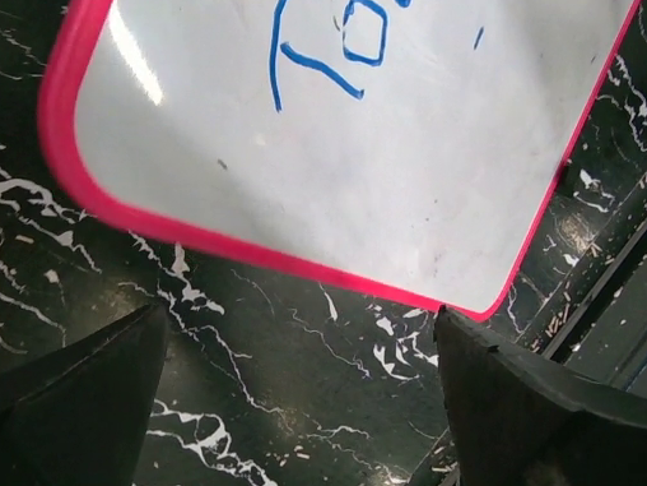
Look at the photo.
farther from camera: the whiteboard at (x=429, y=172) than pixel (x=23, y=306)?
no
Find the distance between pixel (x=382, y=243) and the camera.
Pixel (x=382, y=243) sits about 0.195 metres away.
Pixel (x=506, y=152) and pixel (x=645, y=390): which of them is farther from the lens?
I think pixel (x=645, y=390).
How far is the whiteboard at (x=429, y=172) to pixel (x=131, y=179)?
Around 0.126 metres, point to point.
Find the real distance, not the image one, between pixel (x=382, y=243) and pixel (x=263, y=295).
0.111 metres
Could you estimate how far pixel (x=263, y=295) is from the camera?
0.285 metres from the camera.
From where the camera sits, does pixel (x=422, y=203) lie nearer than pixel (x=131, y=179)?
no
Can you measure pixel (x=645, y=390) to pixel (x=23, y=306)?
About 0.430 metres, straight-line.
